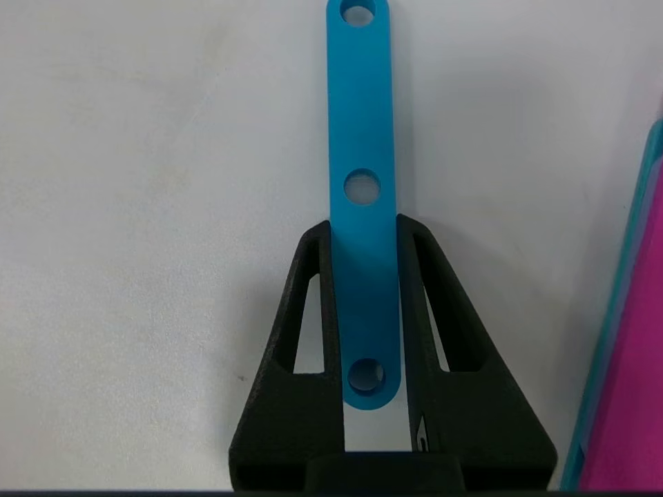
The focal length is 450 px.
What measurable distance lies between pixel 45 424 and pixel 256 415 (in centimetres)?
9.0

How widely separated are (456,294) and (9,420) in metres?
0.132

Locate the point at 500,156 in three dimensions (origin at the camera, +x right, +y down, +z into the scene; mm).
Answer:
(49, -27, 131)

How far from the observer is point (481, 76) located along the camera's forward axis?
13.4cm

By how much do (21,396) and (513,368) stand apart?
0.142 m

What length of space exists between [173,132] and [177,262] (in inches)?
1.56

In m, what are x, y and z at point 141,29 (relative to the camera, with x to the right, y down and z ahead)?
(-0.059, -0.068, 0.140)

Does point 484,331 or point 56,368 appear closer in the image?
point 484,331

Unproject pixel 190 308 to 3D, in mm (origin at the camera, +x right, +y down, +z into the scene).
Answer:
(-41, 18, 130)

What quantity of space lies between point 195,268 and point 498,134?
97 millimetres

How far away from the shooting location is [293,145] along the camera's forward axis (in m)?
0.134

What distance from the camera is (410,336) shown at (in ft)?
0.325

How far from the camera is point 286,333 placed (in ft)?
0.315

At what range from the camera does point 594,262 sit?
0.127 metres

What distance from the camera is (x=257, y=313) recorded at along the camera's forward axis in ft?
0.424

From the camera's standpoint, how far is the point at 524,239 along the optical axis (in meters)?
0.128

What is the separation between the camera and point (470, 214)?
0.426 ft

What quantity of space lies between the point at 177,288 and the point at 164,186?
3.1 cm

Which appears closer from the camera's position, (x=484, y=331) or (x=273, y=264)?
(x=484, y=331)

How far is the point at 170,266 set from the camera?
13.2 cm

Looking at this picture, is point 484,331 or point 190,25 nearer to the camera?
point 484,331
